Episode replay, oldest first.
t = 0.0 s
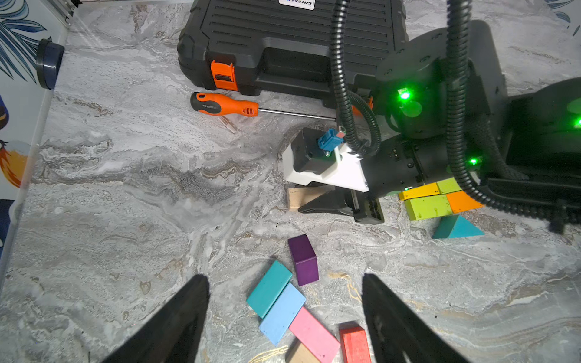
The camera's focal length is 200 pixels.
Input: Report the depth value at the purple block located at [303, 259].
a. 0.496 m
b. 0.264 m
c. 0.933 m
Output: b. 0.264 m
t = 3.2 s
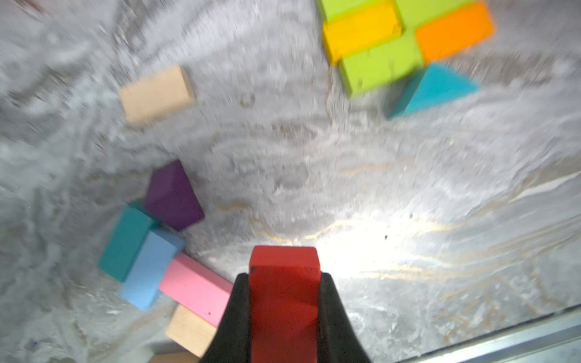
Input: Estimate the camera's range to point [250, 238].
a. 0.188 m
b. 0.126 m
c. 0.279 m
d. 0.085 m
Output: a. 0.188 m
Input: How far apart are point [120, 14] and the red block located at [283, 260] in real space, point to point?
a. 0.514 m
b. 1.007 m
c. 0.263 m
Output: c. 0.263 m
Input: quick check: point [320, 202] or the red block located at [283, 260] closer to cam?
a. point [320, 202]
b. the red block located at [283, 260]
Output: b. the red block located at [283, 260]
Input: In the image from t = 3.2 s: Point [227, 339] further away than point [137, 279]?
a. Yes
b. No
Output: b. No
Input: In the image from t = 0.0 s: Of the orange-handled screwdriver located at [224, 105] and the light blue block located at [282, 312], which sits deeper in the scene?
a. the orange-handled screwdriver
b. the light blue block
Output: a. the orange-handled screwdriver
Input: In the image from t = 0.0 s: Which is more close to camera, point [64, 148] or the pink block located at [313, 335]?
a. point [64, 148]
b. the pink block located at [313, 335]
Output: b. the pink block located at [313, 335]
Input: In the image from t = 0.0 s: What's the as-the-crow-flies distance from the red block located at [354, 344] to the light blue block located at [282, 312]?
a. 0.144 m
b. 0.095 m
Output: b. 0.095 m
